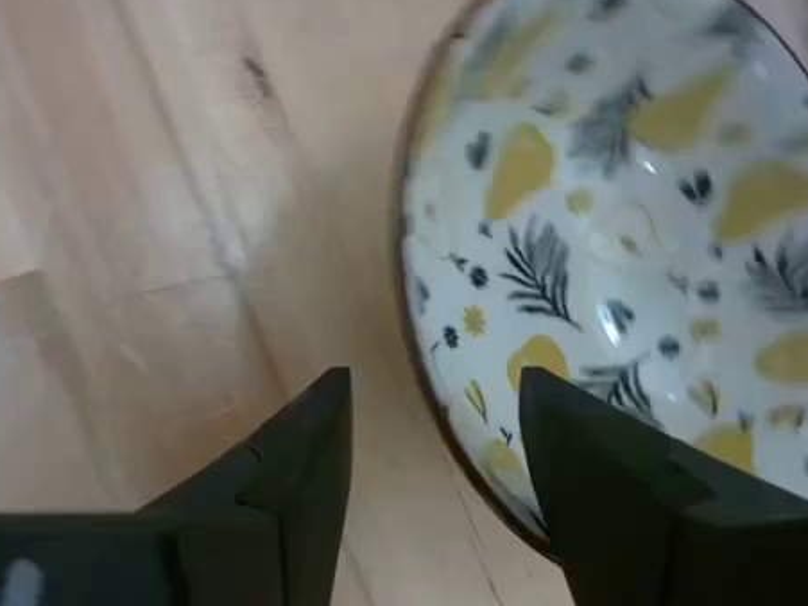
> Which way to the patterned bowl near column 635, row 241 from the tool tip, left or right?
right
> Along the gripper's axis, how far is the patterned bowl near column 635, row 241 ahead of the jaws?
5.9 cm
